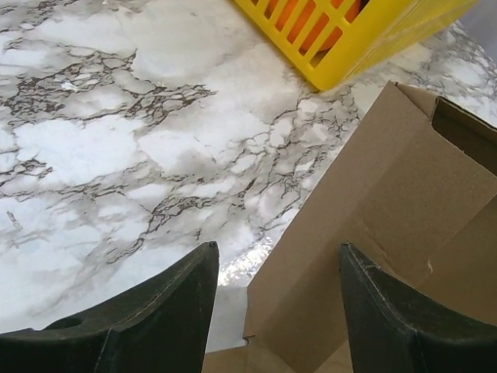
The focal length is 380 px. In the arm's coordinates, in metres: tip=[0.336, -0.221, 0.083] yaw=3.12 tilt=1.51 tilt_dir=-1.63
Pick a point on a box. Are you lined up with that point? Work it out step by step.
Box: pixel (446, 203)
Where the gripper would land if lowered straight down: (220, 307)
Offset right in the picture ≈ 0.039 m
Offset up in the picture ≈ 0.004 m
Picture right, in the arm's axes = (cos(yaw), sin(yaw)) = (cos(3.12), sin(3.12)) = (-1.000, 0.022)
Picture up, in the arm's axes = (-sin(yaw), cos(yaw)) = (-0.022, -1.000)
Move = offset right × picture right + offset up × picture up = 0.039 × (-1.000, 0.022) + 0.004 × (-0.022, -1.000) = (-0.039, -0.003) m
Goal = tip + move = (0.336, -0.221) + (-0.039, -0.003) = (0.297, -0.224) m
Distance to move = √((-0.039)² + (-0.003)²) = 0.039 m
Lined up (within 0.02 m)? 0.039 ≥ 0.02, so no
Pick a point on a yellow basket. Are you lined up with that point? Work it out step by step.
Yellow basket: pixel (306, 6)
Where the gripper would land if lowered straight down: (220, 307)
Offset right in the picture ≈ 0.019 m
Offset up in the picture ≈ 0.214 m
Picture right, in the arm's axes = (cos(yaw), sin(yaw)) = (cos(3.12), sin(3.12)) = (-1.000, 0.022)
Picture up, in the arm's axes = (-sin(yaw), cos(yaw)) = (-0.022, -1.000)
Move = offset right × picture right + offset up × picture up = 0.019 × (-1.000, 0.022) + 0.214 × (-0.022, -1.000) = (-0.024, -0.214) m
Goal = tip + move = (0.336, -0.221) + (-0.024, -0.214) = (0.312, -0.435) m
Distance to move = √((-0.024)² + (-0.214)²) = 0.215 m
Lined up (within 0.02 m)? 0.215 ≥ 0.02, so no
